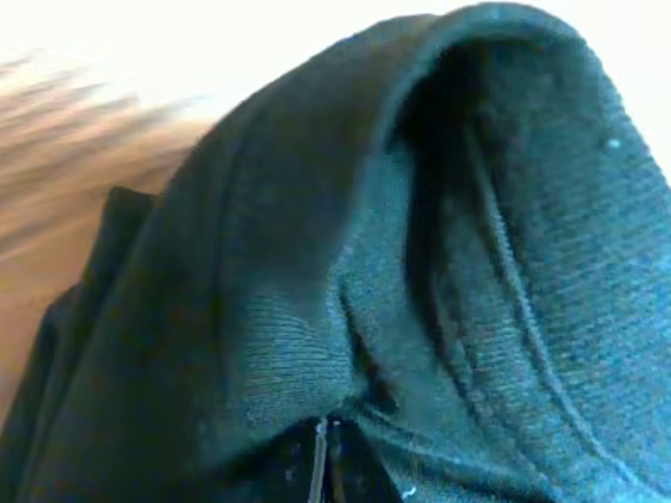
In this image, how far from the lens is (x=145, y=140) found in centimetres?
8.5

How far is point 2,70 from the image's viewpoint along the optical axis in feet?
0.25

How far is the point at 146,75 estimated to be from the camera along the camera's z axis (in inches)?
3.26

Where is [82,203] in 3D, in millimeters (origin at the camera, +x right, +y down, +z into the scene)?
(-39, -7, 84)

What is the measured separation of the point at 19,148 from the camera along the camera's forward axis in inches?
3.16

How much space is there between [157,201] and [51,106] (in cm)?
2.0

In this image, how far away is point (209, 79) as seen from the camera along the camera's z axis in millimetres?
86

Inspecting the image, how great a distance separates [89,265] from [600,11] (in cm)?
10.2

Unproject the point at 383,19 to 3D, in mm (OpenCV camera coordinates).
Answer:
(8, -39, 91)

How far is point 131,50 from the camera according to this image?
0.267 ft

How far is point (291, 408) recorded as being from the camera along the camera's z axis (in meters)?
0.08

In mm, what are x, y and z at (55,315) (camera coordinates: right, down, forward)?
(-44, 10, 86)

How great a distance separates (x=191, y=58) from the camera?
84 mm

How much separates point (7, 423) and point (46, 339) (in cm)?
1.5

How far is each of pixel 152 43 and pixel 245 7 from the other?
15mm

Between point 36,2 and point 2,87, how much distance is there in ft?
0.04

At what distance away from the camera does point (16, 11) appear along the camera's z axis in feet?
0.25
